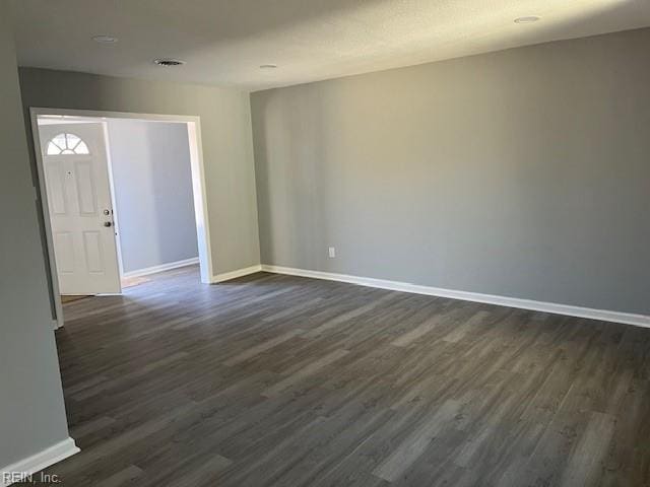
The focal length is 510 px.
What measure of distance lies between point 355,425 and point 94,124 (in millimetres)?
4791

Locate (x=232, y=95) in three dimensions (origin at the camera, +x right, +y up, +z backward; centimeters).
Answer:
(-119, 189, -652)

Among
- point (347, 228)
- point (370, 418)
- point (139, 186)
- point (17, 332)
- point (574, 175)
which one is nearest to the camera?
point (17, 332)

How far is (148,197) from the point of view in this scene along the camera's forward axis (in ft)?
24.4

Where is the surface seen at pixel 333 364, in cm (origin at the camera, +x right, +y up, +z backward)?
(6, -91, -381)

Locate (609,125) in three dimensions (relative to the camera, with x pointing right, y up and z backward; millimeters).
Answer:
(2365, 982, -4219)

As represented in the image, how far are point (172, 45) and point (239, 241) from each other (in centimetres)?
328

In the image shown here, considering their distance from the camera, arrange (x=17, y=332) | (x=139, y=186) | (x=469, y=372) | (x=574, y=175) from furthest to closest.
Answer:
(x=139, y=186)
(x=574, y=175)
(x=469, y=372)
(x=17, y=332)

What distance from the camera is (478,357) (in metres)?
3.82

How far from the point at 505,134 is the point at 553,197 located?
733 millimetres

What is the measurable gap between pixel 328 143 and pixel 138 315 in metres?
2.90

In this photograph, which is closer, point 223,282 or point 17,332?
point 17,332

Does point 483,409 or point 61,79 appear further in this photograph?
point 61,79

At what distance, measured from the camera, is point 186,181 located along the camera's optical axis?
7.88 metres

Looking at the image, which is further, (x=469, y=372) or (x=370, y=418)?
(x=469, y=372)

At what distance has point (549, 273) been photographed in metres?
4.70

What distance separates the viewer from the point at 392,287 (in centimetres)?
584

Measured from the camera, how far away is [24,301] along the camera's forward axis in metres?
2.55

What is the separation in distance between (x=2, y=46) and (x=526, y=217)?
13.8ft

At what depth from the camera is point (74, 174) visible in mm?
6016

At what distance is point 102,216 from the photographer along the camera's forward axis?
19.8 ft

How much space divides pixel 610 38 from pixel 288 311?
3726 millimetres

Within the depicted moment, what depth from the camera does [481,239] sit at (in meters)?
5.09
